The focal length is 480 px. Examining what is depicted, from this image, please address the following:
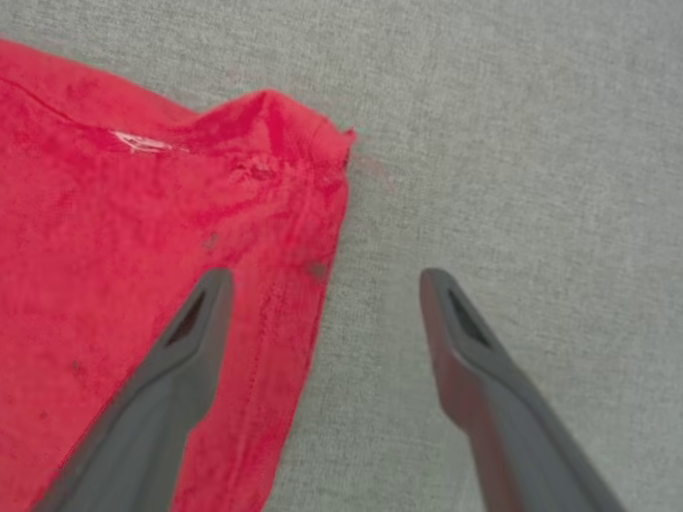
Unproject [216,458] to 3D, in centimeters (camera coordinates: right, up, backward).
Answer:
(-4.3, -7.0, -16.1)

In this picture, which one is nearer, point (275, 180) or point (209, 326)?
point (209, 326)

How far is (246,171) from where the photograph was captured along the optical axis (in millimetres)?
165

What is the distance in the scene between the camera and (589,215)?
20.0 centimetres

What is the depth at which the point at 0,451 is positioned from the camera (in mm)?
150

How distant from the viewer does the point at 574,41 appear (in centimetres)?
20.8

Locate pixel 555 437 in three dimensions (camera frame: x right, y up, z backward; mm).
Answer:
(31, -26, -70)

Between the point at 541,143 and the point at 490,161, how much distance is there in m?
0.025

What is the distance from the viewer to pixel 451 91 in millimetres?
192

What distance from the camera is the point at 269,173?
0.166m

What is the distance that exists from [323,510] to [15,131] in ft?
0.564

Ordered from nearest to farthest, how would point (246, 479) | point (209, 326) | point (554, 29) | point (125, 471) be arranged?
1. point (125, 471)
2. point (209, 326)
3. point (246, 479)
4. point (554, 29)

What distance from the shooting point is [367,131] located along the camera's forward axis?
0.183m

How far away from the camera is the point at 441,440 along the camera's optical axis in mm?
181

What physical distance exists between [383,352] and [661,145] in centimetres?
15.5

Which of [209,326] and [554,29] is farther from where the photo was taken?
[554,29]

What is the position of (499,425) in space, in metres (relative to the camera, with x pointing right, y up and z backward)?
(0.024, -0.026, -0.072)

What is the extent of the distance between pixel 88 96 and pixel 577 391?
0.702 feet

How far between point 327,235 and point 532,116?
0.333ft

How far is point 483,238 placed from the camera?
18.9 centimetres

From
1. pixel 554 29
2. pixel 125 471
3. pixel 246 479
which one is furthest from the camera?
pixel 554 29

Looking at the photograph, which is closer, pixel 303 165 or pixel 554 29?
pixel 303 165

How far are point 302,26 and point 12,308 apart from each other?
14.6 centimetres
